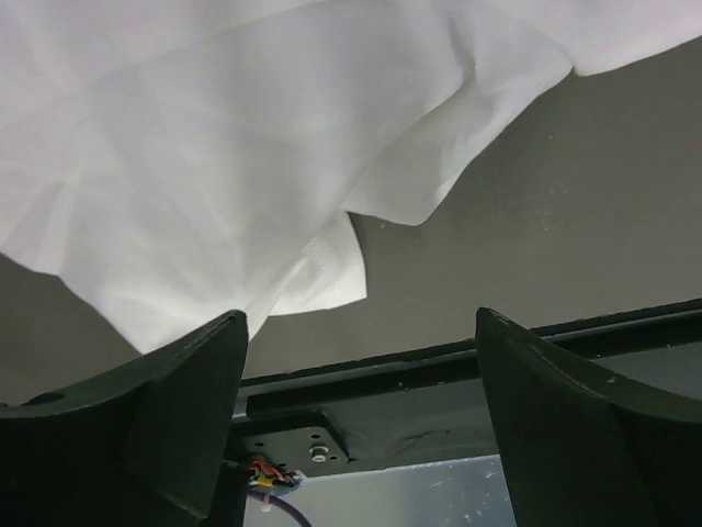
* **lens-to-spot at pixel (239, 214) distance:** 6.3 in
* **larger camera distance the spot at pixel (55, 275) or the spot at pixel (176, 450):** the spot at pixel (55, 275)
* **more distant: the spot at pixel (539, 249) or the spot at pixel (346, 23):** the spot at pixel (539, 249)
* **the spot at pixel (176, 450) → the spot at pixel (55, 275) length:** 4.9 in
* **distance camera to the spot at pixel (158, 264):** 6.9 in
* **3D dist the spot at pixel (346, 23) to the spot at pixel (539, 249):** 4.7 in
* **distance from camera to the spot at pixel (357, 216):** 6.4 in
